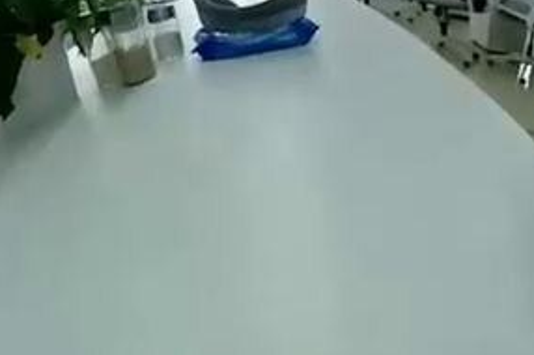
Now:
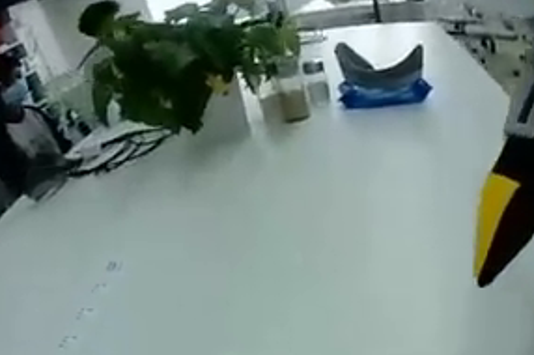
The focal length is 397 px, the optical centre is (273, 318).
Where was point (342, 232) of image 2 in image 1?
[201, 250]
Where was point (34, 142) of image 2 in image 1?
out of view
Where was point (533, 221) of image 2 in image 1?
moved
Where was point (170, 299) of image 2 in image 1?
out of view
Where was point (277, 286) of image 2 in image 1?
out of view
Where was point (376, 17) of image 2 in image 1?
out of view
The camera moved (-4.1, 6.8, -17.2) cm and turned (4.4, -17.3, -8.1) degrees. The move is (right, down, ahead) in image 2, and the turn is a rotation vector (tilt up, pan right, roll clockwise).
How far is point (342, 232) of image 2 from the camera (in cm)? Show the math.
Match in image 1: (201, 250)
Lens distortion: small
Without the rotation = (201, 250) rotated by (-4.4, 17.3, 8.1) degrees = (330, 281)
Disparity in y = 281 − 232 = 49 px
Pixels from centre = 281 − 318 = -37 px
Depth = (focal length × move down − pixels from centre × move ahead) / disparity = (397 × 6.8 − (-37) × (-17.2)) / 49 = (2699.6 − 636.4) / 49 = 2063.2 / 49 = 42.1 cm
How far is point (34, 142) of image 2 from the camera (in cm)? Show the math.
Match in image 1: out of view, so can't triangulate
Estimated depth ≈ 125.6 cm
